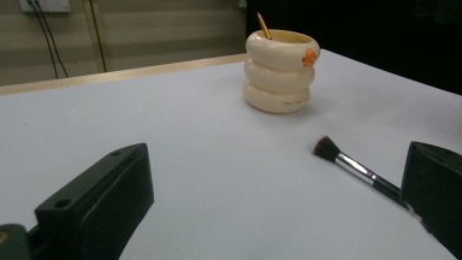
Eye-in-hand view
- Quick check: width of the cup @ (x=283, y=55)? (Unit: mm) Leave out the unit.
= 95
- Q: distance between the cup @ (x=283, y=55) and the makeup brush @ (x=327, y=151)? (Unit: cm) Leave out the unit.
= 12.8
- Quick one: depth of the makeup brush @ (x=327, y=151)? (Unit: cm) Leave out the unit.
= 28.8
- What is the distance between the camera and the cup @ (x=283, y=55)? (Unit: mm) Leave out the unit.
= 322
